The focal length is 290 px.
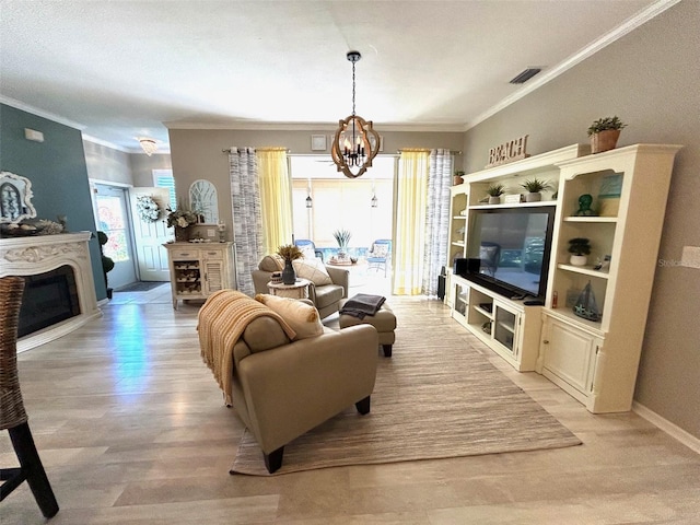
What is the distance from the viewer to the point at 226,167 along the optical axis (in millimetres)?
4395

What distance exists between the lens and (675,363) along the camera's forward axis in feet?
6.10

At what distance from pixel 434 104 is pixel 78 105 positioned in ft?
14.4

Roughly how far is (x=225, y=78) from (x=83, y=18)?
3.50 ft

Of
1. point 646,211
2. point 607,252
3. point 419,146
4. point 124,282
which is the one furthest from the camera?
point 124,282

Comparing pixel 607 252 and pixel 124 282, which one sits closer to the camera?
pixel 607 252

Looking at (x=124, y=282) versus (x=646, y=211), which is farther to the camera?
(x=124, y=282)

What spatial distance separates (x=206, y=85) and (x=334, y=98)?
137 cm

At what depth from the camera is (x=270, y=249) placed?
4.61m

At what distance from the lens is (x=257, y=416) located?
1.46m

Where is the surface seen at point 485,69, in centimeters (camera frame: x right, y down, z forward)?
(127, -181, 270)

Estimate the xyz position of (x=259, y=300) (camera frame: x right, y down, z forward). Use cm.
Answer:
(-63, 26, 199)

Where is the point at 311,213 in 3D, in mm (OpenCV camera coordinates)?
(-1094, -1371, 8078)

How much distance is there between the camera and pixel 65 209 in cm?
401

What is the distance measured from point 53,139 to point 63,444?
4.12 meters

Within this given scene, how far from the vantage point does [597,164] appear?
6.55 feet

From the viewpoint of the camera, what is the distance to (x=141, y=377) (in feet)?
8.33

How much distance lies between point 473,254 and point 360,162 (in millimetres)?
2108

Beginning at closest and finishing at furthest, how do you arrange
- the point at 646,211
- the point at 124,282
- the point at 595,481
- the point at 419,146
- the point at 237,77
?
the point at 595,481
the point at 646,211
the point at 237,77
the point at 419,146
the point at 124,282

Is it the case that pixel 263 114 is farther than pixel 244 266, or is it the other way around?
pixel 244 266

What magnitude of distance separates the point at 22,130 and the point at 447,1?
4861 mm

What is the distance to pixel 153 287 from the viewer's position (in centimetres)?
578

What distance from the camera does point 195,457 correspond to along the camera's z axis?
1.70m
